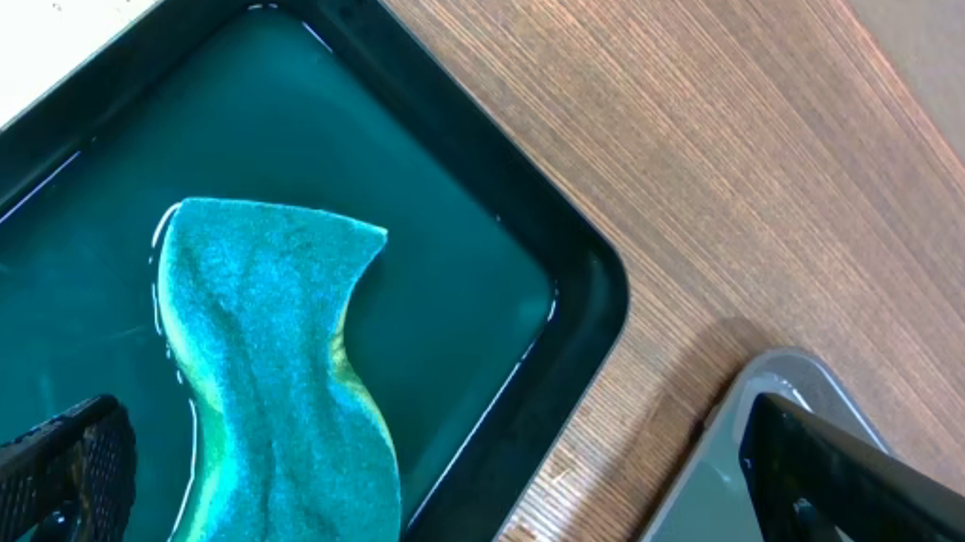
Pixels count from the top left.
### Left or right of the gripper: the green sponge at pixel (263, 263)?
Looks like left.

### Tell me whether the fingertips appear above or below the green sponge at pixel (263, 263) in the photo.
The fingertips appear below the green sponge at pixel (263, 263) in the photo.

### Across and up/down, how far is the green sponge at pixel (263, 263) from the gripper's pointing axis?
It's 2.1 inches to the left and 0.9 inches down in the gripper's frame.

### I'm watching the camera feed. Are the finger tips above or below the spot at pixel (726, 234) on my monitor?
The finger tips appear below the spot at pixel (726, 234) in the image.

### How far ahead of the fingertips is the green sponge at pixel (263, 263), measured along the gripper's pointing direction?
Still 3.5 inches.

